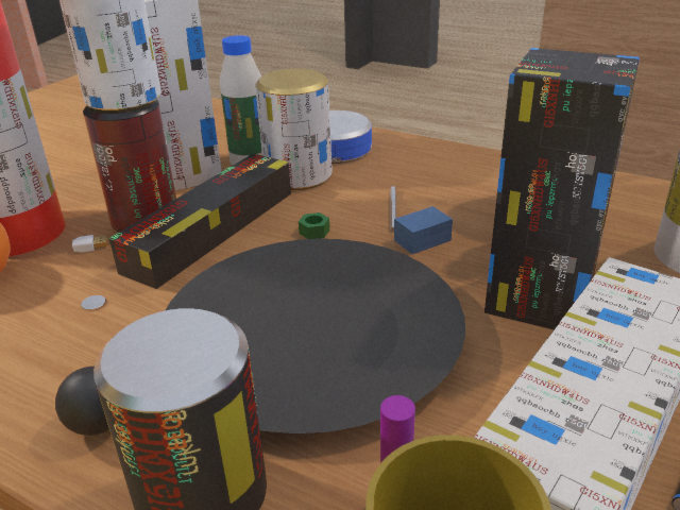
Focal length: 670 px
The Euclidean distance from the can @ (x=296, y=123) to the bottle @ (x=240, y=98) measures 9 centimetres.
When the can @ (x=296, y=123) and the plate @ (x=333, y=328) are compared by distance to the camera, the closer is the plate.
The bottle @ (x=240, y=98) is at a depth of 71 centimetres.
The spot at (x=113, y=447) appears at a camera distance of 42 centimetres.
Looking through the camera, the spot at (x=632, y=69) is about 42 centimetres away.
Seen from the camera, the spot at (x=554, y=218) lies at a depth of 45 centimetres.
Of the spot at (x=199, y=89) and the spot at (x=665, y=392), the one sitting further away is the spot at (x=199, y=89).
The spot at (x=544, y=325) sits 50 centimetres from the camera.
